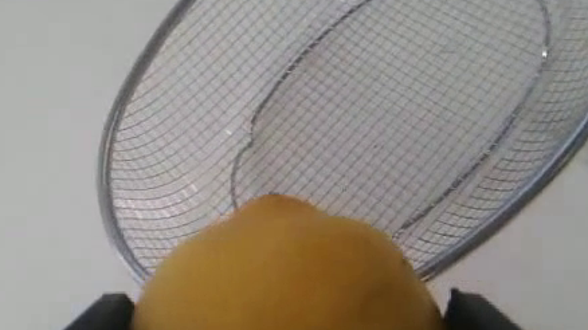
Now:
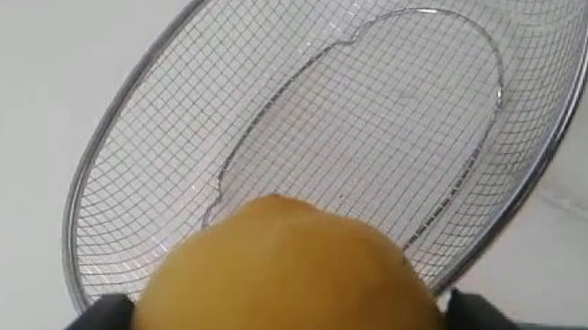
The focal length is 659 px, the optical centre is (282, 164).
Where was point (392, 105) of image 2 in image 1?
[433, 59]
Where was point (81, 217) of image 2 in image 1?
[116, 151]
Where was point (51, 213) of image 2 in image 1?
[80, 148]
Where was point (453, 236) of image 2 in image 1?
[490, 190]
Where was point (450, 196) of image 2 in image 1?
[488, 151]
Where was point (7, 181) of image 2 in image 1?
[36, 114]
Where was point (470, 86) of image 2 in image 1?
[515, 44]
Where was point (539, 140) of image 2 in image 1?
out of view
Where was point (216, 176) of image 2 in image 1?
[250, 120]
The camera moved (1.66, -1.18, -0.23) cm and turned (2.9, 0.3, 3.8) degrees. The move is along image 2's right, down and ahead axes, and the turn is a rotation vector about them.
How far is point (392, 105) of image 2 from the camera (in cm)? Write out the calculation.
In image 1: (433, 59)
Lens distortion: small
Without the rotation = (433, 59) rotated by (-2.9, -0.3, -3.8) degrees = (422, 83)
Disparity in x = 422 - 392 = 30 px
Pixels from centre = 422 - 282 = 140 px
Depth = (focal length * move right - pixels from centre * move ahead) / disparity = (659 * 1.66 - 140 * (-0.23)) / 30 = (1093.94 - (-32.2)) / 30 = 1126.14 / 30 = 37.5 cm
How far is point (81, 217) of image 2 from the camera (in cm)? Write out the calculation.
In image 1: (116, 151)
Lens distortion: small
Without the rotation = (116, 151) rotated by (-2.9, -0.3, -3.8) degrees = (113, 196)
Disparity in x = 113 - 81 = 32 px
Pixels from centre = 113 - 282 = -169 px
Depth = (focal length * move right - pixels from centre * move ahead) / disparity = (659 * 1.66 - (-169) * (-0.23)) / 32 = (1093.94 - 38.87) / 32 = 1055.07 / 32 = 33.0 cm
